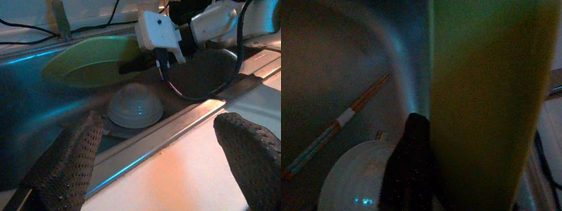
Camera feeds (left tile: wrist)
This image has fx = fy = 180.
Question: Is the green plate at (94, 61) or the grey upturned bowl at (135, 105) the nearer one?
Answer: The green plate.

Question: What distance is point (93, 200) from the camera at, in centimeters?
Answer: Approximately 13.0 cm.

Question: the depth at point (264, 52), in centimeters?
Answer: Approximately 33.6 cm.

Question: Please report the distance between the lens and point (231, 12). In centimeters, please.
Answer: Approximately 21.7 cm.

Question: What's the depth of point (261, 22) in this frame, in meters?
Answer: Approximately 0.212 m.

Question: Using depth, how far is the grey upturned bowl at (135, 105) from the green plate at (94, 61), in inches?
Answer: Approximately 8.5 in.

